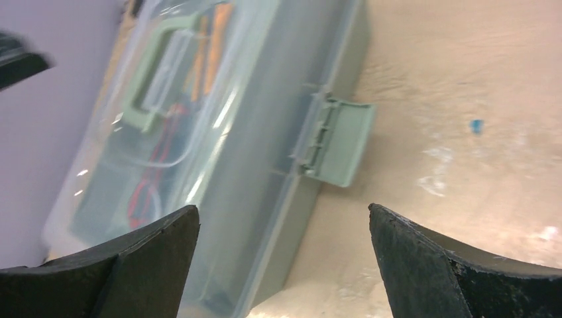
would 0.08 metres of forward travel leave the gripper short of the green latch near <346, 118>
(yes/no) Yes.
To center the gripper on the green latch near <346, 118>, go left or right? Right.
